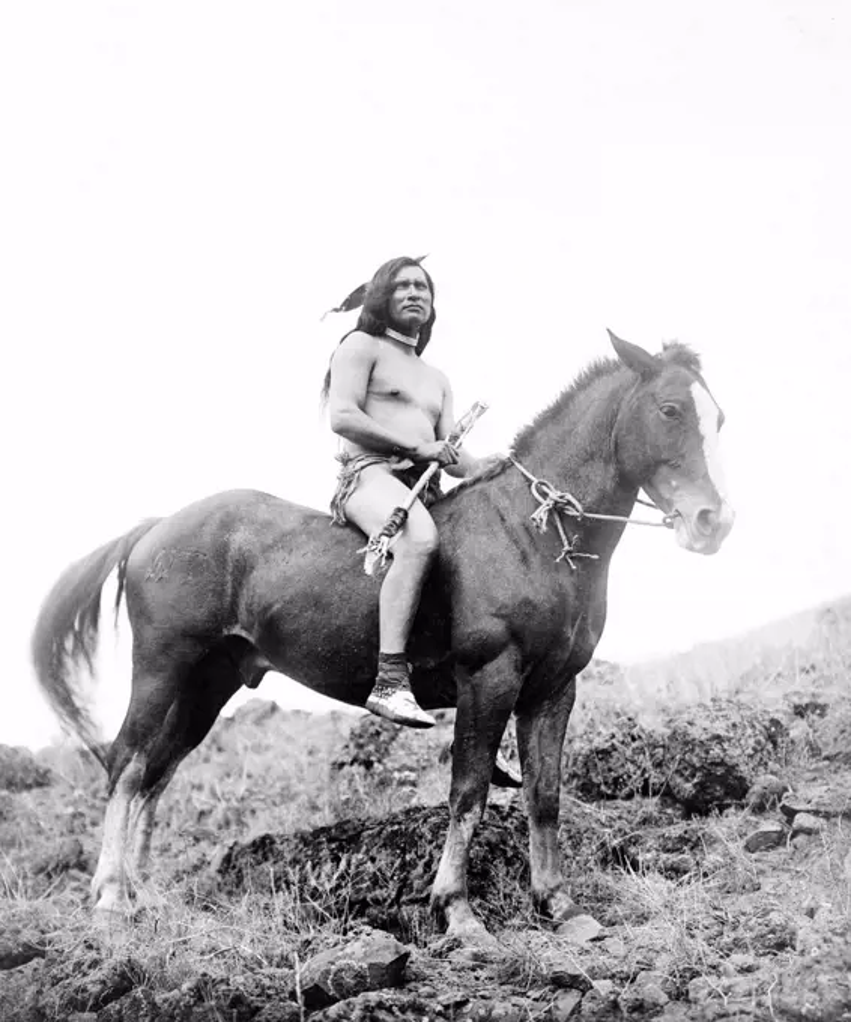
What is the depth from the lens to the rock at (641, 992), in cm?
409.4
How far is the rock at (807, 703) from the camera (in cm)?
818.8
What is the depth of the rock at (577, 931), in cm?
521.1
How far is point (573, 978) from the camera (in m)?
4.312
